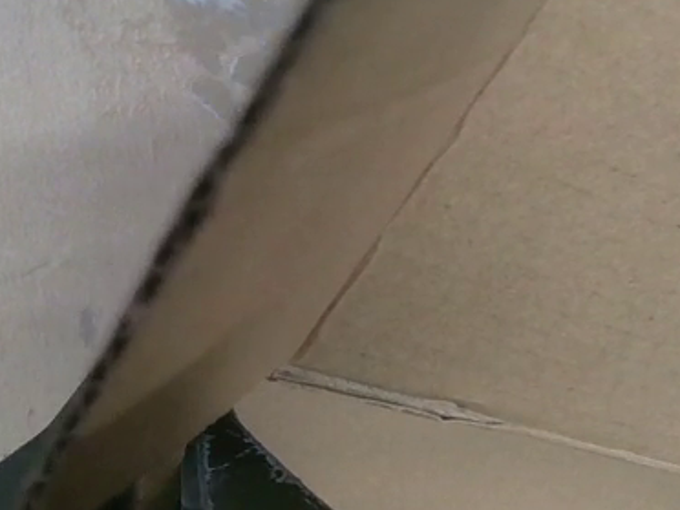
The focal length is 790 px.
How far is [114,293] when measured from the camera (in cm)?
20.8

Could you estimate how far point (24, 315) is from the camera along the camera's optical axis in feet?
0.635

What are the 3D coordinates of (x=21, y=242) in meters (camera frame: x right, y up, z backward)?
(-0.084, 0.003, -0.195)

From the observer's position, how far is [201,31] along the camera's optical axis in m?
0.232

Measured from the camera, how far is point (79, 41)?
0.209 metres

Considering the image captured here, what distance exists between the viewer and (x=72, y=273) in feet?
0.662

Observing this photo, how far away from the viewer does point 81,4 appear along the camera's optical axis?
0.211 meters

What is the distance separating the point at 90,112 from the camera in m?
0.209

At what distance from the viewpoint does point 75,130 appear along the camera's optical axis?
206mm

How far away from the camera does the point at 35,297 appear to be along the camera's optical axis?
19.6cm
